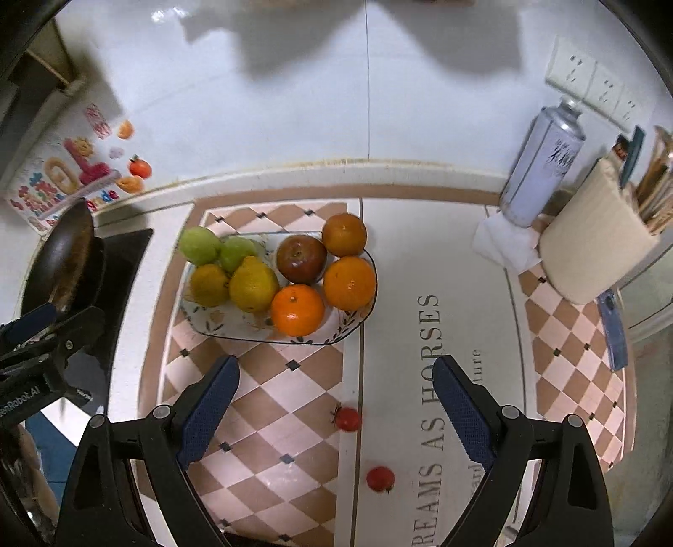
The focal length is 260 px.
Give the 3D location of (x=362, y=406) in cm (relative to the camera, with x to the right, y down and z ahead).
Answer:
(3.2, 14.0, 28.2)

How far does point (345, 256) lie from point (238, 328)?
0.17 meters

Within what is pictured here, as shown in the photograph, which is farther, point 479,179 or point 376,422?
point 479,179

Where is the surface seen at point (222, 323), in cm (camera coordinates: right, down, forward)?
(-15.2, 5.0, 32.7)

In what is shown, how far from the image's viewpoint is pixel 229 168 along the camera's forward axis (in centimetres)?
41.0

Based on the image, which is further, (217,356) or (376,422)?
(217,356)

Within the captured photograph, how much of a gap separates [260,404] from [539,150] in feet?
1.69

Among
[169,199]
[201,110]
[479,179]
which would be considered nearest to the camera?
[201,110]

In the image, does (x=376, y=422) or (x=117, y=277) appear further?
(x=117, y=277)

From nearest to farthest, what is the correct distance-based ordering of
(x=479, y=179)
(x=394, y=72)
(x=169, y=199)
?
(x=394, y=72) → (x=479, y=179) → (x=169, y=199)

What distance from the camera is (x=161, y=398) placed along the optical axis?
295 millimetres

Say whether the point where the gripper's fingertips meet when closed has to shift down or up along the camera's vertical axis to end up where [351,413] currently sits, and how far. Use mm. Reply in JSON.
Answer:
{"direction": "down", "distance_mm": 101}

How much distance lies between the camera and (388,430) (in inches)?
10.47

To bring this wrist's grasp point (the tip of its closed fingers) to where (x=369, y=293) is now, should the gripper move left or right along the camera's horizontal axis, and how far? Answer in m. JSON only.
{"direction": "right", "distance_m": 0.038}

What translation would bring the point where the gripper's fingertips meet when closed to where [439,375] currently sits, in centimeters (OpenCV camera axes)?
(4.4, 0.2, -2.8)

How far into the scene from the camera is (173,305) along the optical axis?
1.182 ft

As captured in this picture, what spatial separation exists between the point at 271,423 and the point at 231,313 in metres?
0.16

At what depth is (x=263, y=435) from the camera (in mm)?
272

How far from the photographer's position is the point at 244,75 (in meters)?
0.25

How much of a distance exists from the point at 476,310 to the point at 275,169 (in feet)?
1.27

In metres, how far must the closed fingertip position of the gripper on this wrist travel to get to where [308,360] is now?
0.19

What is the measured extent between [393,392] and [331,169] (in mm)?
349

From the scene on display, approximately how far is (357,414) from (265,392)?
0.12 metres

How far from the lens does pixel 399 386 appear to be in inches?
11.31

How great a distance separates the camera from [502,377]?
27.4 cm

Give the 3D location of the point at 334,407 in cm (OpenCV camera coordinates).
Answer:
(-0.1, 14.2, 28.3)

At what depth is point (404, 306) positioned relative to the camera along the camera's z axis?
33.1 centimetres
